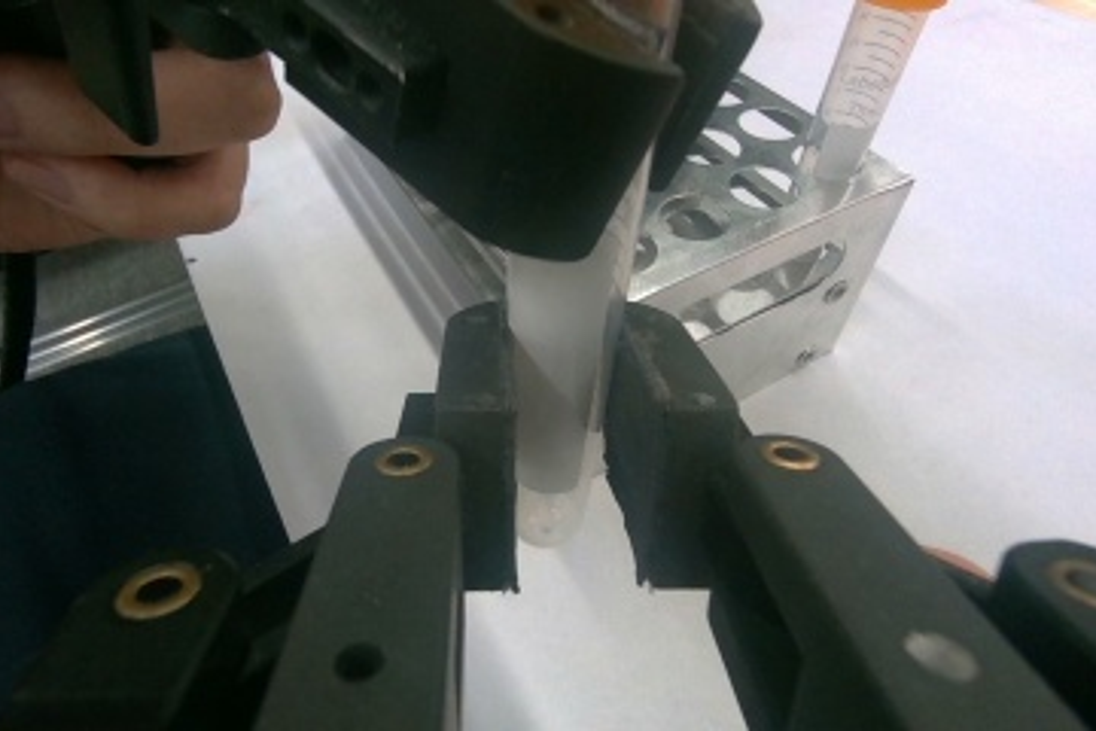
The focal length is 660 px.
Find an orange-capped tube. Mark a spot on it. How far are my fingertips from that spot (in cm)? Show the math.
Where the fingertips would meet: pixel (563, 403), depth ≈ 11.2 cm
Orange-capped tube: pixel (884, 53), depth ≈ 15.7 cm
Ahead = object depth - fingertip depth = 15.7 - 11.2 = 4.5 cm
Right of the fingertips ≈ 8.1 cm
Down from the fingertips ≈ -8.1 cm
Straight-line distance = √(ahead² + right² + down²) = √(4.5² + 8.1² + (-8.1)²) = 12.3 cm
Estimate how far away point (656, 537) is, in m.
0.081
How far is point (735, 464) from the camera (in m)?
0.074
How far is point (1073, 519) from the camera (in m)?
0.190
